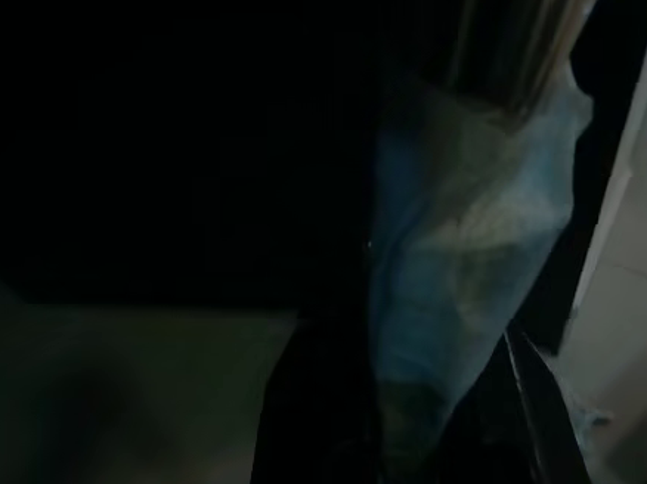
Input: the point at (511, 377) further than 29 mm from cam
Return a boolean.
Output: true
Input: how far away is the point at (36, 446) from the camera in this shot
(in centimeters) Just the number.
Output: 87.8
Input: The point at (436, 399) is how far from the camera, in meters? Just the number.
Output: 0.063
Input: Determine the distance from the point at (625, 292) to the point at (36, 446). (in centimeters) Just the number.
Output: 89.0
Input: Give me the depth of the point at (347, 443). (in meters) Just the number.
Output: 0.066
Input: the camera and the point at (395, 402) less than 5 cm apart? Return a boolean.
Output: false
